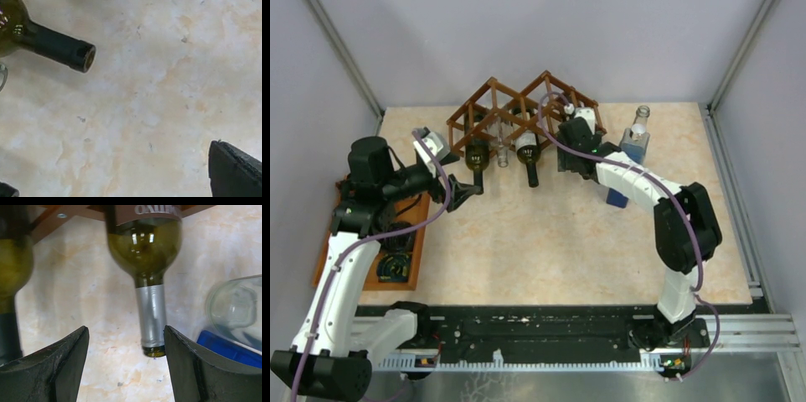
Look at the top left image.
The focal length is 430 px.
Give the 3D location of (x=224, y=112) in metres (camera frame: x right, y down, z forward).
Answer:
(0.100, 0.014, 0.479)

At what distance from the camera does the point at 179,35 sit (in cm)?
52.1

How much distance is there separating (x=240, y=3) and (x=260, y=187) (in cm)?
46.2

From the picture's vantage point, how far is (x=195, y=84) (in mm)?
494

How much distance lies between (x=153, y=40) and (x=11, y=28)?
0.176 meters

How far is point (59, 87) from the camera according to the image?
0.492 meters

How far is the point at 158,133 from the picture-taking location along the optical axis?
46.9 centimetres

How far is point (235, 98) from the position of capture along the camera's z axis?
0.486m

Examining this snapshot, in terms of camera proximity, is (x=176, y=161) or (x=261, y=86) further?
(x=261, y=86)

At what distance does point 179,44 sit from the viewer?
516mm

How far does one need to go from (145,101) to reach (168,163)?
0.074 m

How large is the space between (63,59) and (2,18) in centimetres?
7.5

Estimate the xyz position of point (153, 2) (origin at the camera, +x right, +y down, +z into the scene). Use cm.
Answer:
(2.6, -12.0, 54.1)

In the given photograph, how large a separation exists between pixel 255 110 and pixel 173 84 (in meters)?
0.092

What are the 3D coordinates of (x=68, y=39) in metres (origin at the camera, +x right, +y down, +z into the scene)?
(-0.062, -0.058, 0.416)

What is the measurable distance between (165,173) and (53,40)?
6.98 inches

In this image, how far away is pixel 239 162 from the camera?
12.5cm

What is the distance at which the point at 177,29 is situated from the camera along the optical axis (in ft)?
1.721

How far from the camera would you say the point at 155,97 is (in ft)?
1.598
